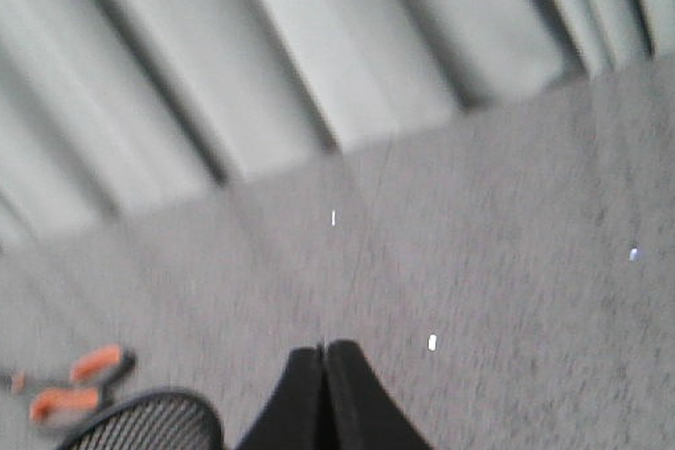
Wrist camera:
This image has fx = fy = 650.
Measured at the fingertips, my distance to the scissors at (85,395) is 41.0 centimeters.
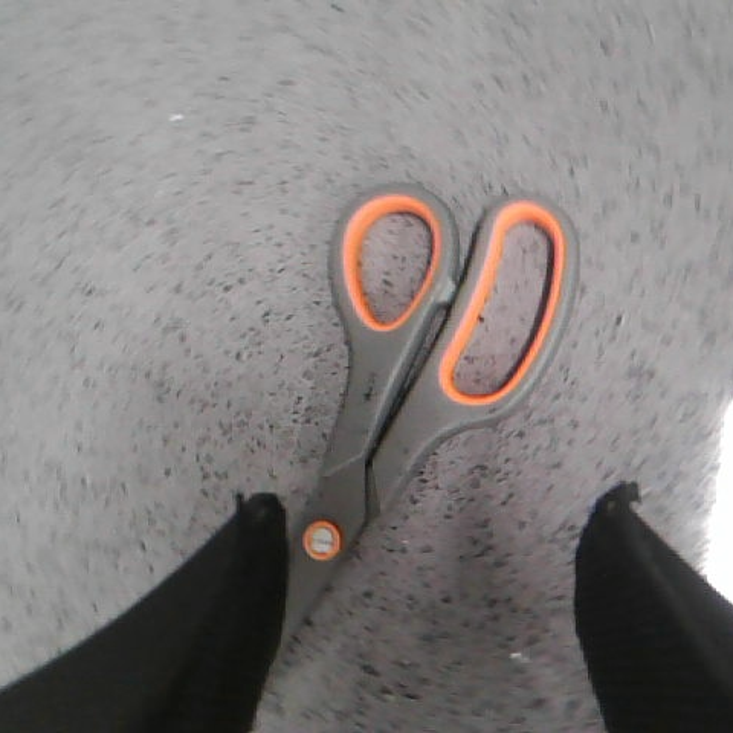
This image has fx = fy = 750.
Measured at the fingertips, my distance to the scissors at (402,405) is 10.7 centimeters.
